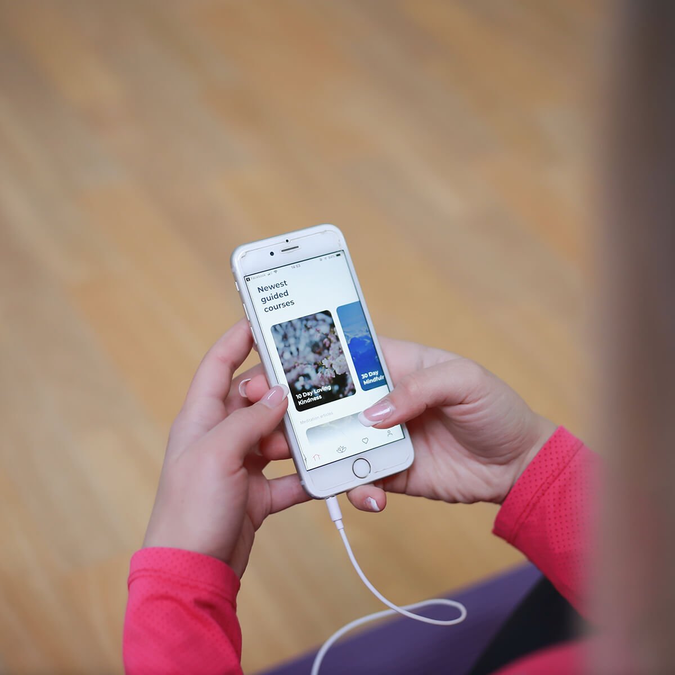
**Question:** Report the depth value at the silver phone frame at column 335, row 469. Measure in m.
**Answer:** approximately 0.605 m

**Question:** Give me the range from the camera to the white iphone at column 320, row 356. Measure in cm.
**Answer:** approximately 61.3 cm

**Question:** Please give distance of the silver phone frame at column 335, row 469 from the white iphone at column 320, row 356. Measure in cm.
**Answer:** approximately 5.8 cm

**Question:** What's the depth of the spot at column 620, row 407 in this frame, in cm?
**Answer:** approximately 30.7 cm

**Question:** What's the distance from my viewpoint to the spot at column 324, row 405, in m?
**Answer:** approximately 0.608 m

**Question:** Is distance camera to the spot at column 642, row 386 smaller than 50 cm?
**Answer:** yes

